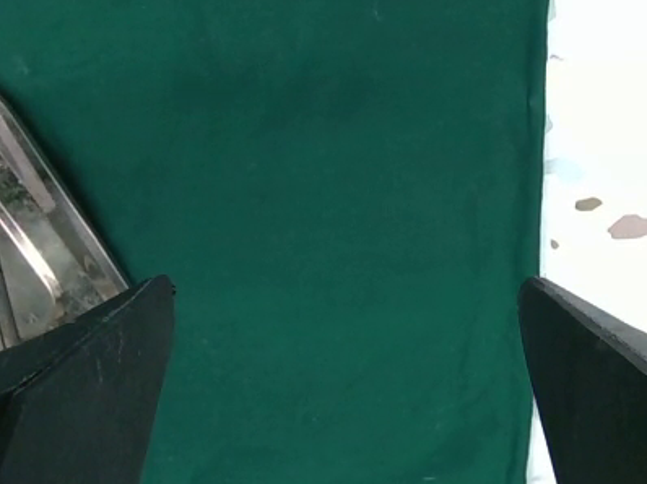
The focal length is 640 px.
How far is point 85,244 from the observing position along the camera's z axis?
0.268 m

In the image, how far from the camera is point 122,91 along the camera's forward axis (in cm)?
23.8

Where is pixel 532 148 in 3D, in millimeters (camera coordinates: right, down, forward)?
(80, -36, 241)

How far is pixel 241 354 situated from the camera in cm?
29.4

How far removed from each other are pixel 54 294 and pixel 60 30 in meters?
0.116

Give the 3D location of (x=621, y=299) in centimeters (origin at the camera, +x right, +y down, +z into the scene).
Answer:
(12.9, 2.5, 27.2)

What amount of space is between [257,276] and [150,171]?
62 mm

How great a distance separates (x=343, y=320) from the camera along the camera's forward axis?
11.11 inches

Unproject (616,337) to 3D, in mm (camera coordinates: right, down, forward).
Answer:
(48, 15, 102)

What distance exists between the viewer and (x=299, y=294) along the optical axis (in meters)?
0.277

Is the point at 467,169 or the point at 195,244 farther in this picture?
the point at 195,244

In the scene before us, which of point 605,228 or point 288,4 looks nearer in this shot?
point 288,4

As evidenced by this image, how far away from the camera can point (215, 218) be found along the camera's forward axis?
261 millimetres

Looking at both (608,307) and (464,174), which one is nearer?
(464,174)

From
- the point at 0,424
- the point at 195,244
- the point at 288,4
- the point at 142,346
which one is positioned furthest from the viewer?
the point at 195,244

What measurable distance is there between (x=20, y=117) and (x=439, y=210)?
165 mm

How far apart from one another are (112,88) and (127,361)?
146 millimetres

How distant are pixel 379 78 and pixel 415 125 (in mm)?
23

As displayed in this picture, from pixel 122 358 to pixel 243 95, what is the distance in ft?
0.457

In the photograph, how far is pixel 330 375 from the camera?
0.297 meters

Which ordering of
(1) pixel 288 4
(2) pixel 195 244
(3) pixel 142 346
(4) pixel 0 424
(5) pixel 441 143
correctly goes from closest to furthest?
1. (4) pixel 0 424
2. (3) pixel 142 346
3. (1) pixel 288 4
4. (5) pixel 441 143
5. (2) pixel 195 244

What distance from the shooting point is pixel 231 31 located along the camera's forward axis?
0.225m

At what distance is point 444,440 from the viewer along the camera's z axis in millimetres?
311
